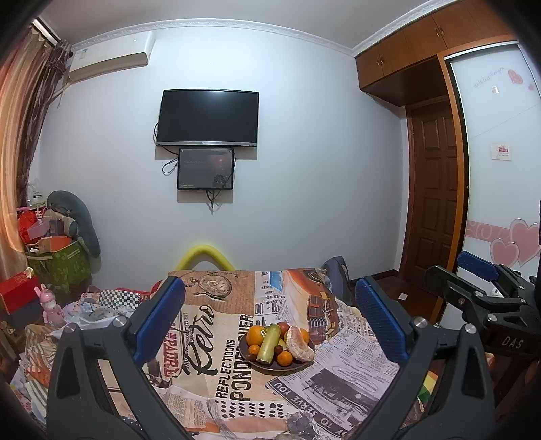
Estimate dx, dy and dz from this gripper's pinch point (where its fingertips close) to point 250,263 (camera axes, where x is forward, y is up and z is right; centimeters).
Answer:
(146.7, -31.8, -16.4)

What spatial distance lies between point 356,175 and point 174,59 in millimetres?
1899

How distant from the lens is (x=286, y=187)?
5.238 feet

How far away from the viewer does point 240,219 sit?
5.011 ft

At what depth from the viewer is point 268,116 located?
58.09 inches

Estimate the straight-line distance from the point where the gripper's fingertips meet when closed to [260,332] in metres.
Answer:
0.406

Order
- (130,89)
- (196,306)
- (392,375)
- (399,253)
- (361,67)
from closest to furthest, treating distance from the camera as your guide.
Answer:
1. (392,375)
2. (196,306)
3. (130,89)
4. (361,67)
5. (399,253)

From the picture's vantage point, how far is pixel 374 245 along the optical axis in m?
1.981

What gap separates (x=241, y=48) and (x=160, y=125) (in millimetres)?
949

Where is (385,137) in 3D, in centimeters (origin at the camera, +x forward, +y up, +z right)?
(184.4, 85.0, 121.6)

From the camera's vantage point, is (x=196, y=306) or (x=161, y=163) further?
(x=161, y=163)

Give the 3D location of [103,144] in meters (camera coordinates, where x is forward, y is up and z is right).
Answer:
(1.124, 0.559, -1.273)

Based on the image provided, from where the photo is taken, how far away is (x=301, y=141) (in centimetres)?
158.0

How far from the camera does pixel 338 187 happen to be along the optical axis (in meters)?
1.741

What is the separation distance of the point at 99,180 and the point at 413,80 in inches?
106.27

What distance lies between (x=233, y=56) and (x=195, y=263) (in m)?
1.691

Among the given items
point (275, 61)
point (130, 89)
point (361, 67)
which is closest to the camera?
point (130, 89)

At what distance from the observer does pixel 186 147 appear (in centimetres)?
128.0

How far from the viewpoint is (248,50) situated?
1.328 meters

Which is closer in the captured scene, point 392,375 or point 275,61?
point 392,375

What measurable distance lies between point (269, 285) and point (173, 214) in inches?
37.68

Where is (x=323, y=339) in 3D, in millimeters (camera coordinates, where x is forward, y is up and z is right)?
(495, -338, 144)

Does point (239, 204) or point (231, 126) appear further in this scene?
point (239, 204)

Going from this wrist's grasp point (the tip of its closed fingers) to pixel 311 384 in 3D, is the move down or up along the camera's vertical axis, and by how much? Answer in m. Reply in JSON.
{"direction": "down", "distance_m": 0.327}

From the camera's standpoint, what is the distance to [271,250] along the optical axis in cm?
163.5

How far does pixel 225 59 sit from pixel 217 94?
15.63 inches

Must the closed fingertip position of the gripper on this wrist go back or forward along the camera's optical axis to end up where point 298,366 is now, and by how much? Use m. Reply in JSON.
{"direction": "forward", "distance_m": 0.249}
